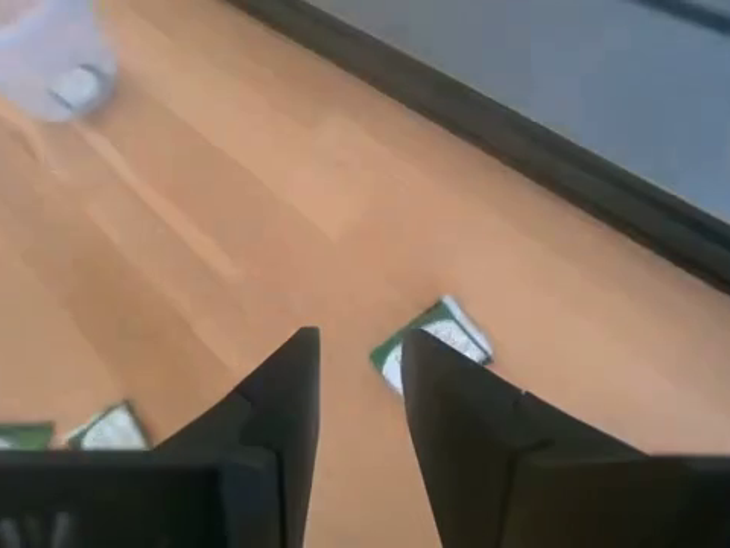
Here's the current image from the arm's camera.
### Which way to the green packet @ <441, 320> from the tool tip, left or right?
right

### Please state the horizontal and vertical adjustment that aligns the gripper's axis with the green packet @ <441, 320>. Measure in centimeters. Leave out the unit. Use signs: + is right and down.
5.6, 5.6

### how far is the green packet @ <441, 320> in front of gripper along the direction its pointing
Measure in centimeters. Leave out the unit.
13.3

